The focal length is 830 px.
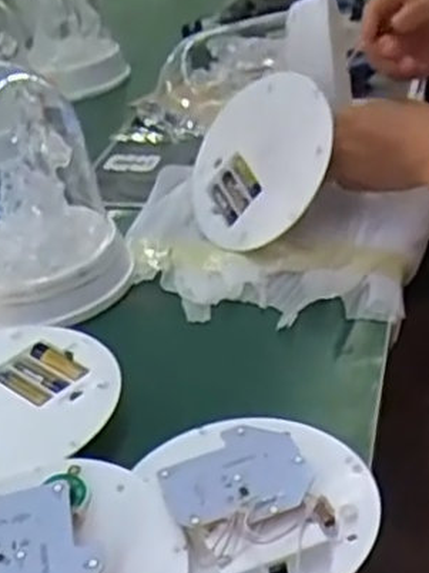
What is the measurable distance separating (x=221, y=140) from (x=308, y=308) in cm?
19.9

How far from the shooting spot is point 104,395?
519 millimetres

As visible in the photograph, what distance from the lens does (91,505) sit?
45.0 centimetres

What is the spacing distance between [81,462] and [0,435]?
6.2cm

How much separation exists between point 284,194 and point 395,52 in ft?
0.453

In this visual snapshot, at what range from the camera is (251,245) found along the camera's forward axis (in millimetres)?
689

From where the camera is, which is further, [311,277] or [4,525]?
[311,277]

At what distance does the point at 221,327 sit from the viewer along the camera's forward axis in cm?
62.2

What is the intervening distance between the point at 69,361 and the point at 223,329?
122 millimetres

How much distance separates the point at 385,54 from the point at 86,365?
341 millimetres

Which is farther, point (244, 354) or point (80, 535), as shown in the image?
point (244, 354)

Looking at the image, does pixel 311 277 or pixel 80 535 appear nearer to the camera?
pixel 80 535

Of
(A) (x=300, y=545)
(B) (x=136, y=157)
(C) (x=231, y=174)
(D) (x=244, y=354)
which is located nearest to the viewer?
(A) (x=300, y=545)

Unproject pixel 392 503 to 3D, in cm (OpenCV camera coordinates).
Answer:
(17.1, 20.8, 77.1)

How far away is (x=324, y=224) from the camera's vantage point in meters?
0.695

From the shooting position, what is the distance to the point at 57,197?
661mm

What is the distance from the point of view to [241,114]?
0.735 m

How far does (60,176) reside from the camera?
652 mm

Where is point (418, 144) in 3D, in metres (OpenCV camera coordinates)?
(0.161, -0.110, 0.670)

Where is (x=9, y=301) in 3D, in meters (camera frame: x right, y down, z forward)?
(-0.155, 0.013, 0.640)

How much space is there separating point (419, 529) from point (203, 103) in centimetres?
47.6

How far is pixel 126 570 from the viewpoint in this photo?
16.56 inches

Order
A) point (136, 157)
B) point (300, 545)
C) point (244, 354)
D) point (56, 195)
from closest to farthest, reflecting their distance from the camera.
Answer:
point (300, 545), point (244, 354), point (56, 195), point (136, 157)
